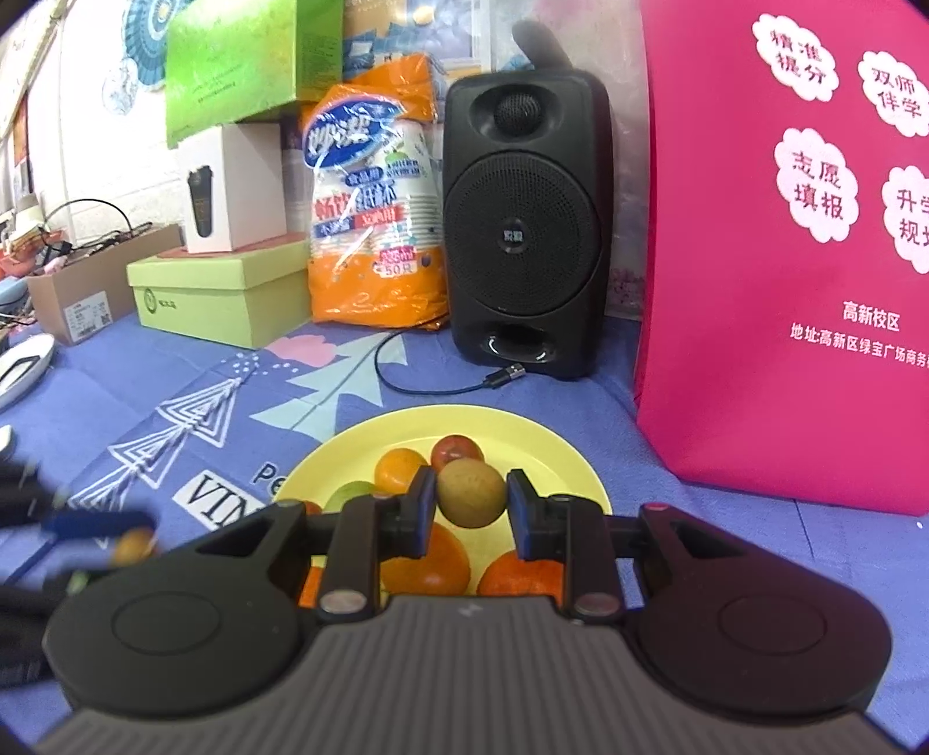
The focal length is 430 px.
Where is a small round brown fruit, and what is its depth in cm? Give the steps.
Pixel: (469, 486)
Opposite edges: (471, 459), (471, 528)
Span in the image = 528 - 459 = 69 px
Actual span ≈ 2.2 cm
Depth = focal length * actual span / span in the image = 430 * 2.2 / 69 = 13.7 cm
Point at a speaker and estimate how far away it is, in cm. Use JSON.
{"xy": [527, 148], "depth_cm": 26.0}
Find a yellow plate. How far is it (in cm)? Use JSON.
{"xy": [511, 441], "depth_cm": 26.3}
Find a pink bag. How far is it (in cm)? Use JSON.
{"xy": [782, 370], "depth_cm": 19.5}
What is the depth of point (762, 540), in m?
0.186
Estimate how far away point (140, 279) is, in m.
0.437
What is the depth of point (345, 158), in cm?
36.3
